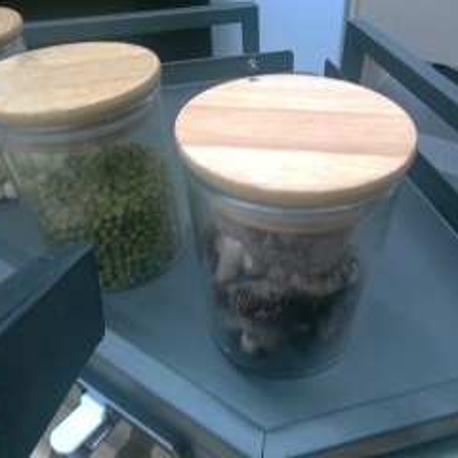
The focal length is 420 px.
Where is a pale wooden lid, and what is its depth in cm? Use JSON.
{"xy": [296, 140], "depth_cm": 10.5}
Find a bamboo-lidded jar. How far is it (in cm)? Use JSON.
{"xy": [63, 100], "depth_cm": 12.5}
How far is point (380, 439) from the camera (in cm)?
11.7
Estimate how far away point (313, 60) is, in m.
1.511
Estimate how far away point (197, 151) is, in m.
0.102
